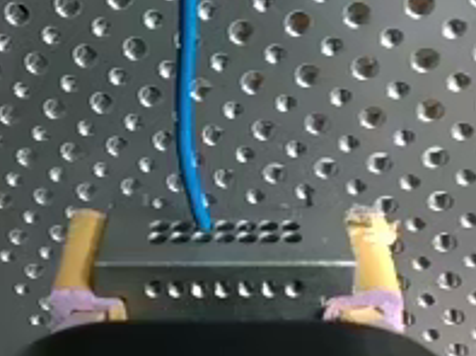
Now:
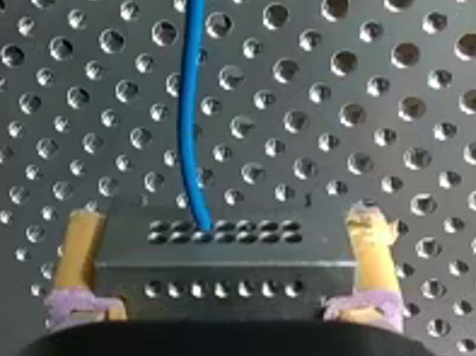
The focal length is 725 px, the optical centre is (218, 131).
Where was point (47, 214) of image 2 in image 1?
out of view
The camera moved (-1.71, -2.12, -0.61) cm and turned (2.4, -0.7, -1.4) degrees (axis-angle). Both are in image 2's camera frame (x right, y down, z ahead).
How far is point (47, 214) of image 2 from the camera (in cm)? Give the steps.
Same point in image 1: out of view, so can't triangulate
Depth: about 30.7 cm
